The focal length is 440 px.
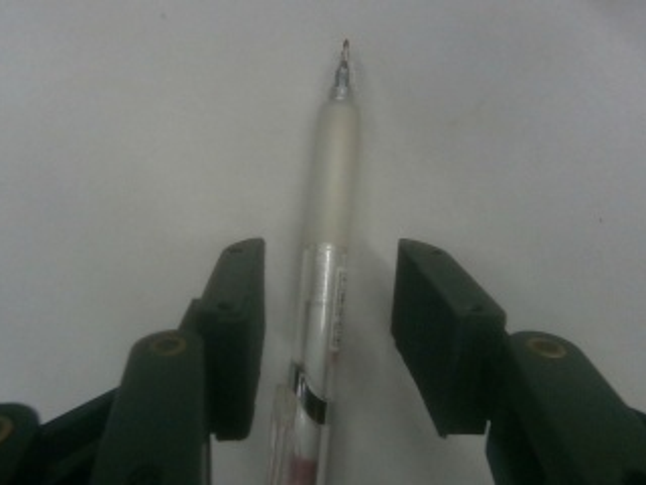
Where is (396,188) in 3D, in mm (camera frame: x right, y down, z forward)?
(20, -15, 124)

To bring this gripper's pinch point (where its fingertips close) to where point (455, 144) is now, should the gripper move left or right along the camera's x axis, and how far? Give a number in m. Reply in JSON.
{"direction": "right", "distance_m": 0.037}

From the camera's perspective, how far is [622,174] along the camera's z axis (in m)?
0.126

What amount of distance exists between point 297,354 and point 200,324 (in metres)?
0.049

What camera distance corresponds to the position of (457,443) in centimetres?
11.4

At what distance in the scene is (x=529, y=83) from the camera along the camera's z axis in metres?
0.130

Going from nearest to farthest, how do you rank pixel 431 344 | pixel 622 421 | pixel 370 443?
pixel 622 421 < pixel 431 344 < pixel 370 443

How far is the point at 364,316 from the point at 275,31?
3.46 inches

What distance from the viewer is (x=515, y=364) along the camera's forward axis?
2.57 inches

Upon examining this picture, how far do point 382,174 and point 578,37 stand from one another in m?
0.070

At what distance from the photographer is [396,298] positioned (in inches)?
3.74

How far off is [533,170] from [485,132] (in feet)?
0.055

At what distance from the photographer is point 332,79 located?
0.129 m

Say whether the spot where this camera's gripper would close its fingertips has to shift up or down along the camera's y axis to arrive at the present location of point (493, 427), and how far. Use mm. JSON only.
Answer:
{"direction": "down", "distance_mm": 22}

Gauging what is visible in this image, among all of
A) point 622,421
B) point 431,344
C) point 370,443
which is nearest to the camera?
point 622,421

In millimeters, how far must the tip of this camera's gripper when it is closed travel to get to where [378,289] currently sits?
17

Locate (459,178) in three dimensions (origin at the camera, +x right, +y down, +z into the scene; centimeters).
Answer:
(3.8, -1.8, 12.5)

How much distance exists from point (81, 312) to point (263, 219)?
0.187 ft

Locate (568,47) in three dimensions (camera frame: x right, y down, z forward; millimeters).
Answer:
(70, -56, 131)

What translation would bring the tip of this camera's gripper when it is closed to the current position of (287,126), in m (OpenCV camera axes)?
(-0.011, -0.040, 0.014)

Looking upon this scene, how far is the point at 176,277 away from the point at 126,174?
0.112 ft

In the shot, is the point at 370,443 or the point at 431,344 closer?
the point at 431,344

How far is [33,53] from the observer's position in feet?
0.423

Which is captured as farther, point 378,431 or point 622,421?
point 378,431

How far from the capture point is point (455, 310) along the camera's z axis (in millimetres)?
72

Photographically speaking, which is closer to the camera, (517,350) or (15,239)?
(517,350)

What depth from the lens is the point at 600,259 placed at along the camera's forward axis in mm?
122
